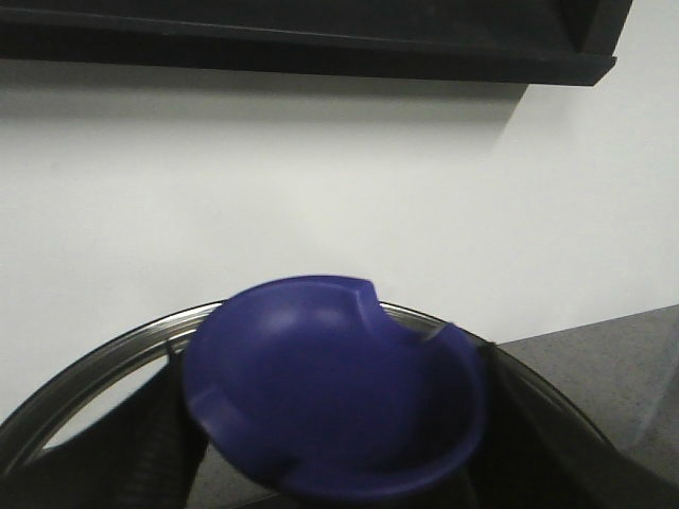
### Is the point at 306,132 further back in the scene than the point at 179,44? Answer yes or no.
Yes.

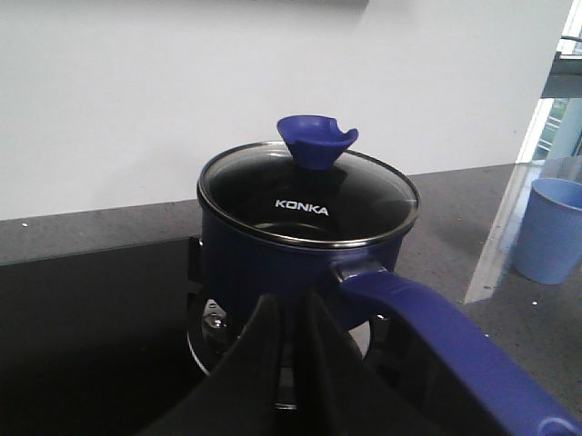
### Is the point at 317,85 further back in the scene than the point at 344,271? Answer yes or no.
Yes.

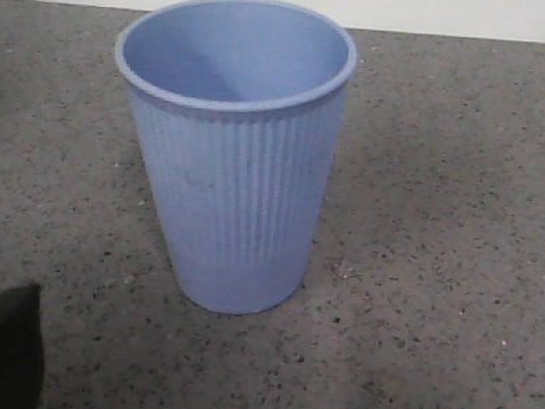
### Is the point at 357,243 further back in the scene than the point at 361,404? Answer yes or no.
Yes.

